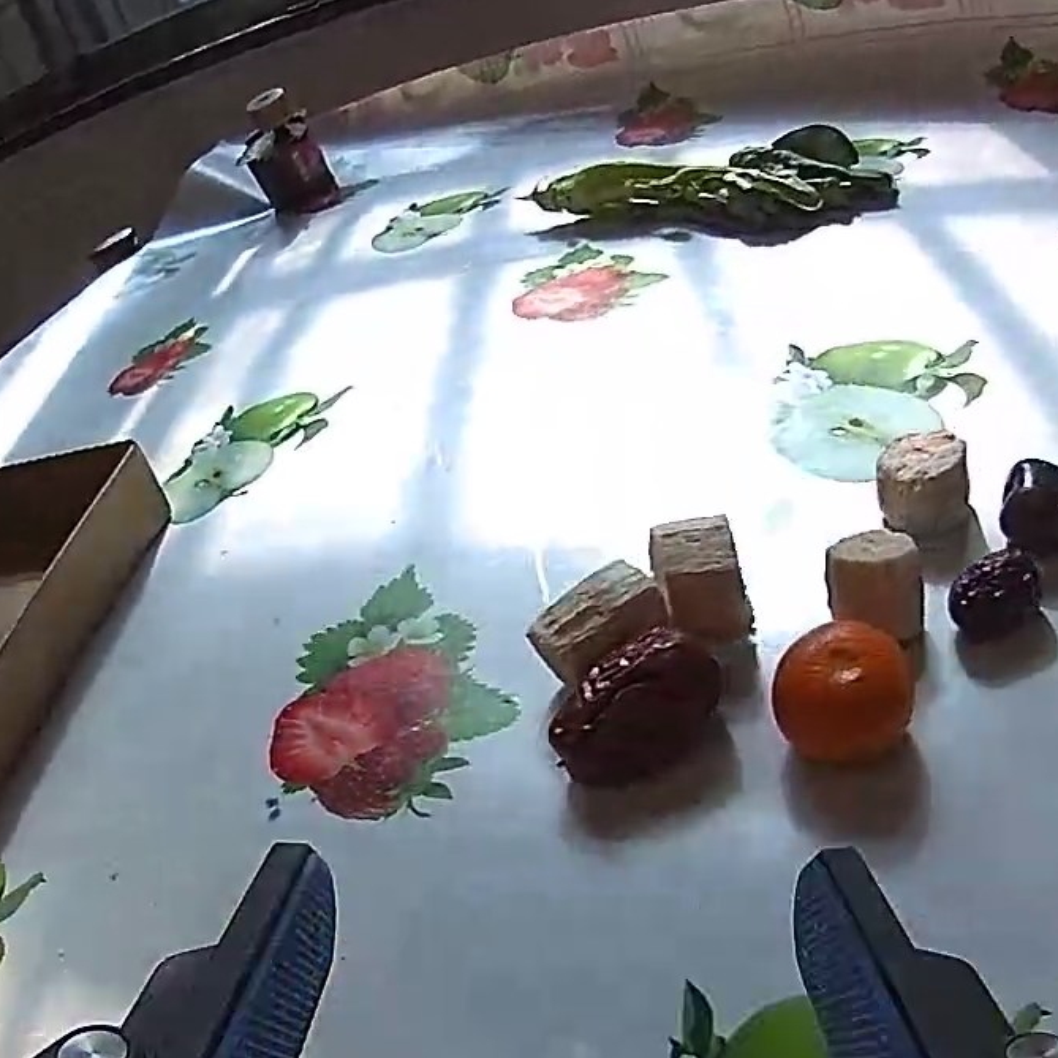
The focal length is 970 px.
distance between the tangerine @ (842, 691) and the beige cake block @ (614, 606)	62 mm.
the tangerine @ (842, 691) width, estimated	32 mm.
